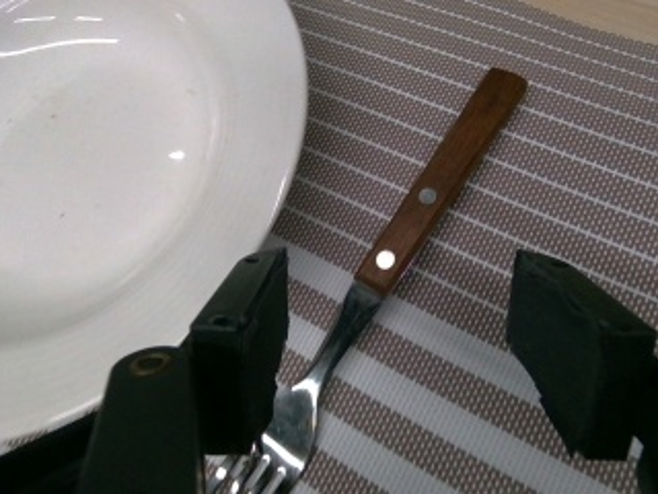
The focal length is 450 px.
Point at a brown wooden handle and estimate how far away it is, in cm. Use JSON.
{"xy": [492, 101], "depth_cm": 16.9}
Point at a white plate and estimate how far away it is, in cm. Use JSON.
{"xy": [114, 108], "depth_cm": 20.0}
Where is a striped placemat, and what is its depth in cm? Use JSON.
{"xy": [619, 184], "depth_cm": 16.3}
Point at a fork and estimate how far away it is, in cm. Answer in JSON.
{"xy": [266, 470], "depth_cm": 15.0}
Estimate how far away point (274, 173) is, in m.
0.146
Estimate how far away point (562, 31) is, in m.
0.199
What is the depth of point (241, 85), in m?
0.165
